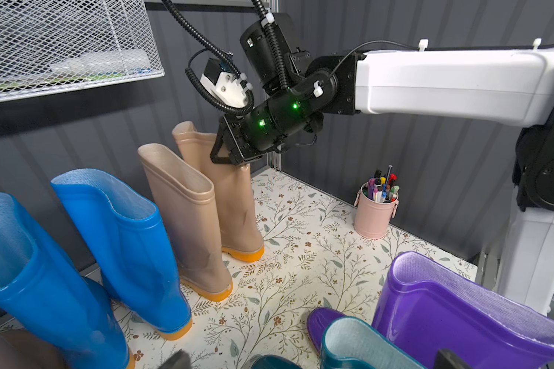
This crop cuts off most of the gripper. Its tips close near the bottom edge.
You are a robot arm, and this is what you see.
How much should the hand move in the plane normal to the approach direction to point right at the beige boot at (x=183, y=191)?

17.1 cm to the left, 3.1 cm down

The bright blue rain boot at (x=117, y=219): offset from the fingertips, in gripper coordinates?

22.9 cm to the left, 4.3 cm down, 20.1 cm forward

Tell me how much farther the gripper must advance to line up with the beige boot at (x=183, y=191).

25.4 cm

